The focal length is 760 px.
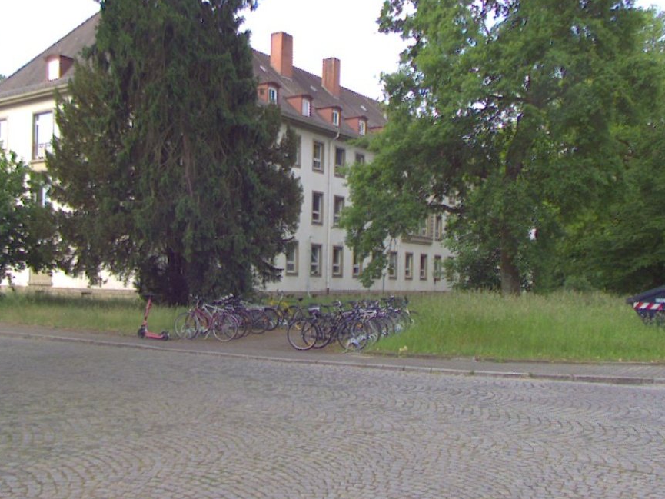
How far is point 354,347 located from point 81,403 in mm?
9227

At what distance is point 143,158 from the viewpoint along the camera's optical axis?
25.4 meters

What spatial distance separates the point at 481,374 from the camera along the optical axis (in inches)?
539

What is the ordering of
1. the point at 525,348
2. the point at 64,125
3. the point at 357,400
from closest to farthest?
the point at 357,400 < the point at 525,348 < the point at 64,125

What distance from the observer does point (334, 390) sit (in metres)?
10.5

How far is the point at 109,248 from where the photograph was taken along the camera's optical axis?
84.4 feet

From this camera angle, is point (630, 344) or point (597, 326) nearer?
point (630, 344)

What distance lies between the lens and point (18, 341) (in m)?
17.0

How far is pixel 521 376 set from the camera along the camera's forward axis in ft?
44.5

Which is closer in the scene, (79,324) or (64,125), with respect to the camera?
(79,324)

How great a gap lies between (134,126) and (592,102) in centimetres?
1950

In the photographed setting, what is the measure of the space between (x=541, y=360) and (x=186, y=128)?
1413 cm

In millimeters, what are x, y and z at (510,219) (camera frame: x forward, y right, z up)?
(35679, 7824, 1265)

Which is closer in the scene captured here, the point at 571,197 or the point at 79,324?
the point at 79,324

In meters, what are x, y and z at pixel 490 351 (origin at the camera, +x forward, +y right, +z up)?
(16.50, 3.24, -2.07)

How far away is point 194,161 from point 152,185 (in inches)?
211

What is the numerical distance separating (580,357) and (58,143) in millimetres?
22122

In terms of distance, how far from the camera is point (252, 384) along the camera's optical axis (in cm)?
1082

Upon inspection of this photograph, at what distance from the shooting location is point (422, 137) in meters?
35.6

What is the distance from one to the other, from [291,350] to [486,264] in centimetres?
3216

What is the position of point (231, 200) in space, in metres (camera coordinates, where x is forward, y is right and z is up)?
(25.77, -3.48, 1.60)

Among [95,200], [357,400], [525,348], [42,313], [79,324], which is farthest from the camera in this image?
[95,200]

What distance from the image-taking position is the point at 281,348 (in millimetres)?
17230
